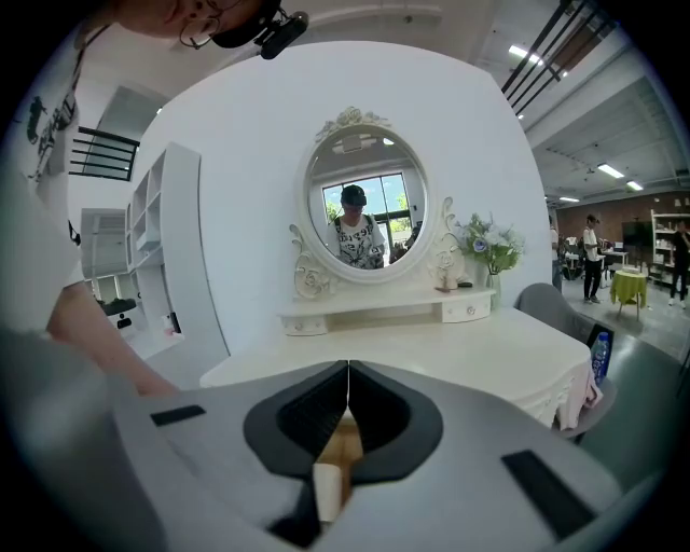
* **lens-to-point (411, 289) distance:** 568mm
* **nearer to lens (point (353, 332) / the dressing table at (431, 350)):** the dressing table at (431, 350)
* **camera range to point (484, 194):** 466mm
* **point (441, 330) depth value:** 437mm
